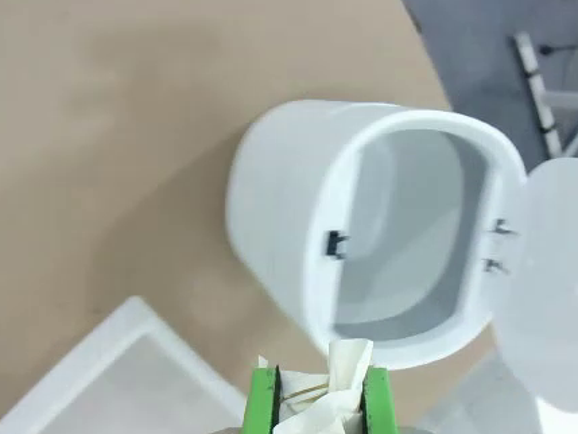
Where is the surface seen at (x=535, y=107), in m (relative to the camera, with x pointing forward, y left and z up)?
(1.598, -0.883, 0.419)

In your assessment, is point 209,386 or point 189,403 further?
point 189,403

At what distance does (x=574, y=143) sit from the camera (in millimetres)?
1674

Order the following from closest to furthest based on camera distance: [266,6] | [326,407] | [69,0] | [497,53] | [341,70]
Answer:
[326,407], [69,0], [266,6], [341,70], [497,53]

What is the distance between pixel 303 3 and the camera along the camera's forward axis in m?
0.315

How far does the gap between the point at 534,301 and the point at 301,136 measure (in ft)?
0.477

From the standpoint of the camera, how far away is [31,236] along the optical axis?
0.285 m

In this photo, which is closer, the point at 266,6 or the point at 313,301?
the point at 313,301

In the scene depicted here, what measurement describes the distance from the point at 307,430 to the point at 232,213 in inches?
8.15

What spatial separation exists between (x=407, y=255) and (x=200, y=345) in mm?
163

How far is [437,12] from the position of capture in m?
1.369

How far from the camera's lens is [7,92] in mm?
260

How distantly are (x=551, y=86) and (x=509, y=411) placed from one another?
141.6 cm

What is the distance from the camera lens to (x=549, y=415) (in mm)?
573

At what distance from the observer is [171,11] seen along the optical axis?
28.6cm

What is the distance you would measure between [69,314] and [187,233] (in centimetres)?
9.9

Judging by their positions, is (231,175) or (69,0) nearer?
(69,0)

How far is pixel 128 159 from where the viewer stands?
0.299 metres

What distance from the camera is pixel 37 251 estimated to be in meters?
0.288

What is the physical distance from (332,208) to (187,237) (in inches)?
5.77

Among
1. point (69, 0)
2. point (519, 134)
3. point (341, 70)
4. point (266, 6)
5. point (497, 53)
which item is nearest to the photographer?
point (69, 0)

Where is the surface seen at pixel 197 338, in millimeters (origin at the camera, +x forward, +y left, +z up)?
(346, 68, -88)

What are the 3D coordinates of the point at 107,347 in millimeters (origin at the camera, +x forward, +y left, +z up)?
(263, 106, -72)
